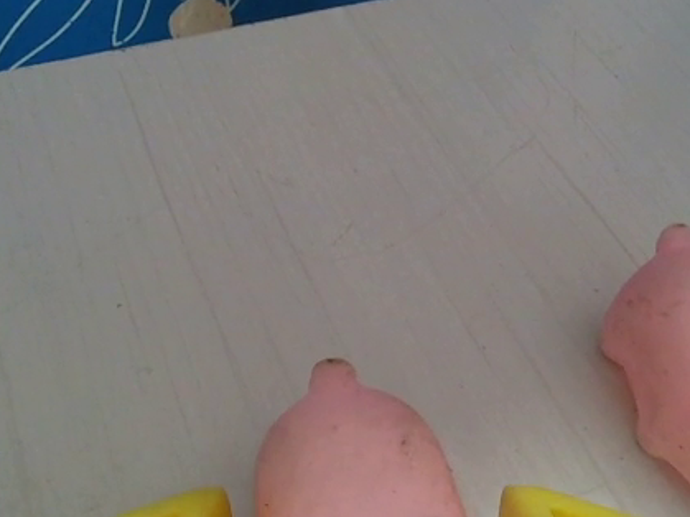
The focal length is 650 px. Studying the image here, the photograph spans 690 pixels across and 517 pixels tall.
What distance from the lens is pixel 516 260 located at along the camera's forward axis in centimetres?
13.7

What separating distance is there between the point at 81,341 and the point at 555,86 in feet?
0.43

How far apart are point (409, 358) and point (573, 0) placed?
13.1 centimetres

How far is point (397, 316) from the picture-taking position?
0.416ft

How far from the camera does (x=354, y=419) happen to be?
0.09m

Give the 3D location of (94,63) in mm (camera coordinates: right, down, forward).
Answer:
(-60, -47, 158)

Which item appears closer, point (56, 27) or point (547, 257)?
point (547, 257)

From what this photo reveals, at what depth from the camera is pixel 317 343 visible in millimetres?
122

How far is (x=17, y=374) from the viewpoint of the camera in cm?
11.3

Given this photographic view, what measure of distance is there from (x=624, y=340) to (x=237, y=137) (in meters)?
0.09

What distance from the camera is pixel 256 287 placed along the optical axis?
0.13 meters

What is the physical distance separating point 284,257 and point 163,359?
31 mm

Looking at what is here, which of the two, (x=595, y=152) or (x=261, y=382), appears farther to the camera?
(x=595, y=152)

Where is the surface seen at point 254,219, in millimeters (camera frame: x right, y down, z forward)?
(-19, -8, 137)

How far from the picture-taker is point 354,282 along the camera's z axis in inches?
5.13

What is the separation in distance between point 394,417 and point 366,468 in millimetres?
10

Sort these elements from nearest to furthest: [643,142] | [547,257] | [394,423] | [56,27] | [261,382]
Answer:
[394,423] → [261,382] → [547,257] → [643,142] → [56,27]

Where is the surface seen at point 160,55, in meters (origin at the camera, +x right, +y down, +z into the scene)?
(-0.046, -0.050, 0.162)

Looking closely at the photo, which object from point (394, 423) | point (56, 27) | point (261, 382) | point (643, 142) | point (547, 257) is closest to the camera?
point (394, 423)

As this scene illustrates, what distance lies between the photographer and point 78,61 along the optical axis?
157 mm

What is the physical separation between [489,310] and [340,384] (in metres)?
0.05

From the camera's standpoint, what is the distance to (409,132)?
0.15 m

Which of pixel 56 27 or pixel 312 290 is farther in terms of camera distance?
pixel 56 27
